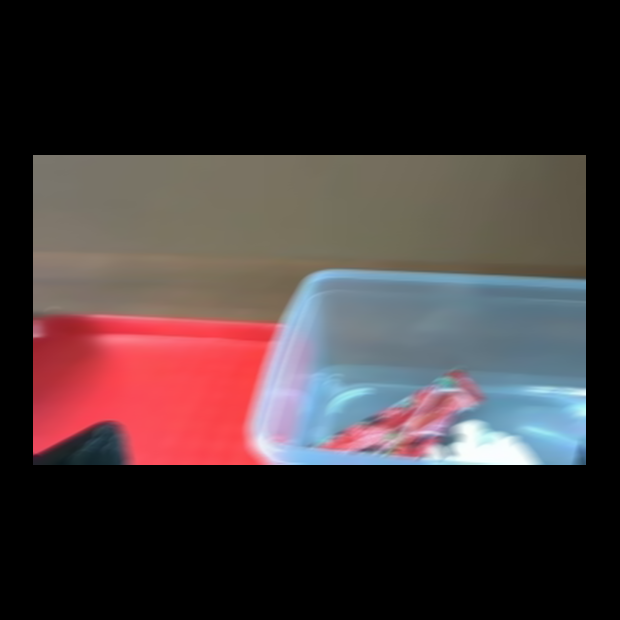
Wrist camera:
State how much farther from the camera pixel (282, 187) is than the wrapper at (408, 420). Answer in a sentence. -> The depth of pixel (282, 187) exceeds that of the wrapper at (408, 420) by 25.5 centimeters.
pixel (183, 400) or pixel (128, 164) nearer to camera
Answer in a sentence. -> The nearer to the camera, of pixel (183, 400) and pixel (128, 164), is pixel (183, 400).
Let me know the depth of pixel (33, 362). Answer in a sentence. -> Seen from the camera, pixel (33, 362) lies at a depth of 44.7 centimeters.
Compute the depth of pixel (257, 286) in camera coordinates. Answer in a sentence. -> The distance between the lens and pixel (257, 286) is 56.4 centimeters.
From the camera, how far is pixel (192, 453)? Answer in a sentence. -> Pixel (192, 453) lies at roughly 34.4 centimeters from the camera.
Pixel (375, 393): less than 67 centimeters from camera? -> Yes
